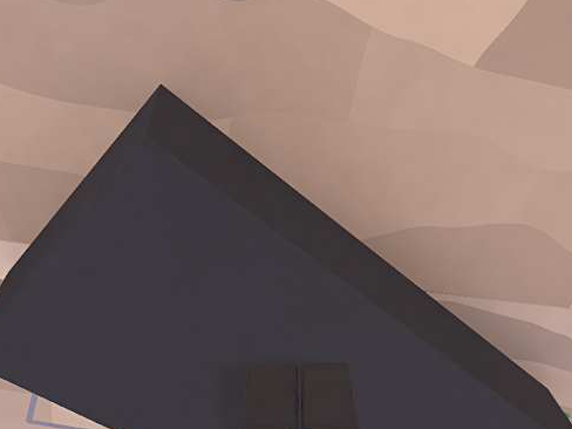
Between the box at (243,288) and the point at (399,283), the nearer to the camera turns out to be the box at (243,288).
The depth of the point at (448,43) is 0.160 m.
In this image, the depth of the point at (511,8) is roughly 0.157 m.
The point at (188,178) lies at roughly 0.127 m from the camera.
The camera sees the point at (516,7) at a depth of 0.157 m.
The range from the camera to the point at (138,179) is 0.126 m.
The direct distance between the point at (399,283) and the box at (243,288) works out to 0.063 m.
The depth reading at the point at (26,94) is 0.154 m.
